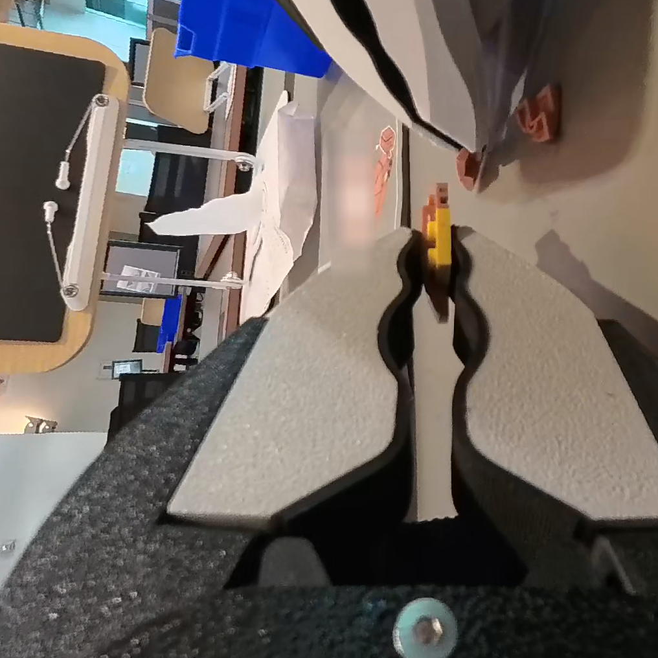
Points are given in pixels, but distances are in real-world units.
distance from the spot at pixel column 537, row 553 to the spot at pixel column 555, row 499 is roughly one centimetre
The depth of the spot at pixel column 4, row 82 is fifty-six centimetres.
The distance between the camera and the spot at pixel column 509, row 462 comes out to seven centimetres.
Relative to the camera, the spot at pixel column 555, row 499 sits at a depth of six centimetres.
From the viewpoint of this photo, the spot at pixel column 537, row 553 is seven centimetres away.
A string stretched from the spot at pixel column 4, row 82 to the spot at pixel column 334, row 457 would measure sixty-three centimetres.
